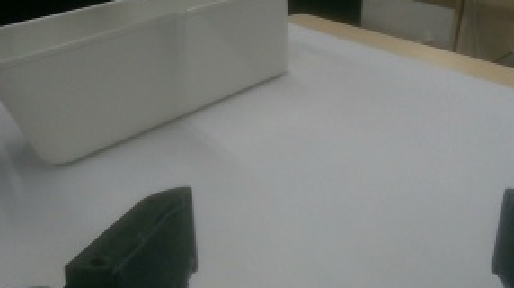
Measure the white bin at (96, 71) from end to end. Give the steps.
Real span ≈ 25.6 cm
Edges: (2, 102), (284, 36)
Span in the image = √((284 - 2)² + (102 - 36)²) = 290 px
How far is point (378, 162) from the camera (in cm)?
30.9
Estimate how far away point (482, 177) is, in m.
0.288
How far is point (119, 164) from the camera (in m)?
0.327
